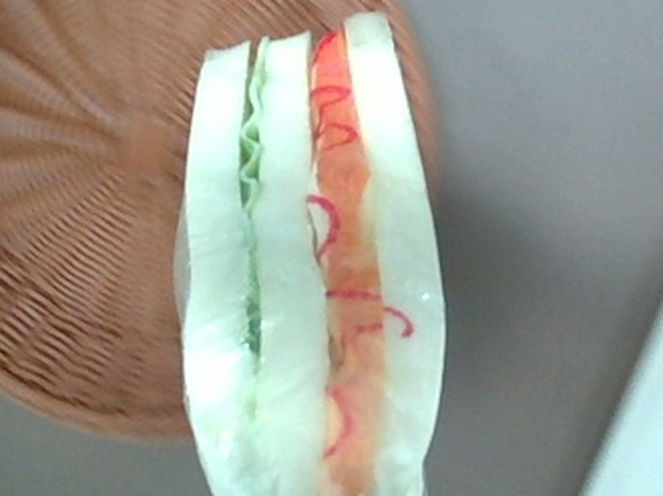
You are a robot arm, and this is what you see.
lens-to-spot at pixel x=615, y=195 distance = 390 mm
range to the spot at pixel x=469, y=243 = 407 mm
distance from camera to the spot at pixel x=105, y=260 = 430 mm
the spot at pixel x=467, y=167 vs the spot at pixel x=300, y=446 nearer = the spot at pixel x=300, y=446
d_depth(the spot at pixel x=59, y=446, the spot at pixel x=537, y=85) = 93 mm
the spot at pixel x=467, y=167 to the spot at pixel x=105, y=260 straight line = 200 mm
distance the spot at pixel x=59, y=446 to the spot at pixel x=469, y=243 = 275 mm
